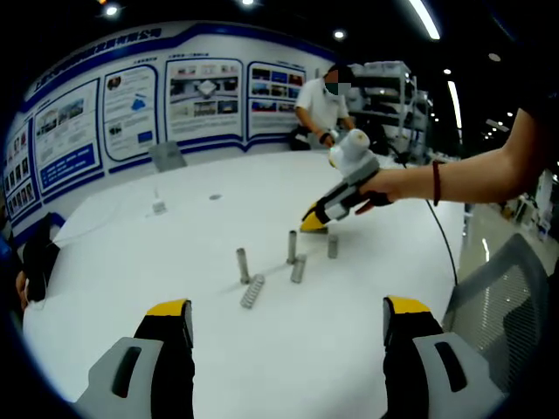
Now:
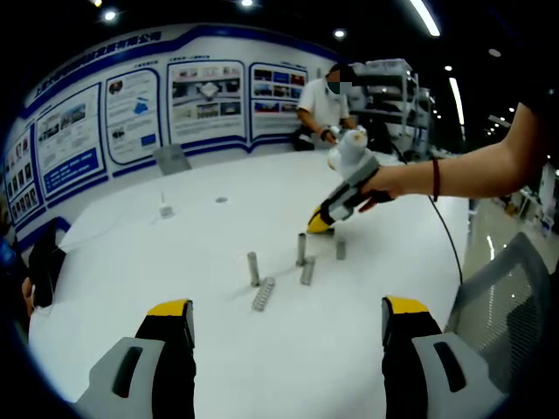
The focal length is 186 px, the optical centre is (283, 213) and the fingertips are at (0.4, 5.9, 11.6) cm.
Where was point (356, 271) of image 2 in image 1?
[349, 269]
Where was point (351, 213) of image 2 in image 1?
[347, 213]
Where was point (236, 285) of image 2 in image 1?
[228, 281]
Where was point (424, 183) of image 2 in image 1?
[424, 187]
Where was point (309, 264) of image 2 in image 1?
[300, 262]
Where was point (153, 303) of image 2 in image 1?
[151, 303]
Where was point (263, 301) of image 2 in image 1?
[252, 299]
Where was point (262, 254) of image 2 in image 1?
[253, 251]
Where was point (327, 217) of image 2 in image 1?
[323, 215]
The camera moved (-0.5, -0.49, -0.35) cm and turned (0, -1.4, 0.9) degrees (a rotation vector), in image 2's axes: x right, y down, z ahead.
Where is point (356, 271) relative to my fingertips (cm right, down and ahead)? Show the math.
Same point in image 1: (349, 269)
Lens distortion: small
Without the rotation = (349, 269) rotated by (0, 1.4, -0.9) degrees = (355, 268)
Shift in y = 268 - 271 = -3 px, too small to triangulate
Depth ≈ 27.7 cm
Right of the camera ≈ 11.9 cm
Down from the camera ≈ 9.3 cm
From the fingertips = (right, down, depth) - fingertips = (11.9, 9.3, 27.7) - (0.4, 5.9, 11.6) = (11.5, 3.4, 16.1) cm
Would closing now pinch that exact spot? no
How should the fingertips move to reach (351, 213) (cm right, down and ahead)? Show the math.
Same point in image 1: (347, 213)
Lens distortion: small
Without the rotation = (347, 213) rotated by (0, 1.4, -0.9) degrees = (352, 212)
Shift in x = 352 - 351 = 1 px, too small to triangulate
Depth ≈ 30.3 cm
Right of the camera ≈ 11.6 cm
Down from the camera ≈ -0.1 cm
From the fingertips = (right, down, depth) - fingertips = (11.6, -0.1, 30.3) - (0.4, 5.9, 11.6) = (11.2, -6.0, 18.7) cm
Would closing now pinch that exact spot? no
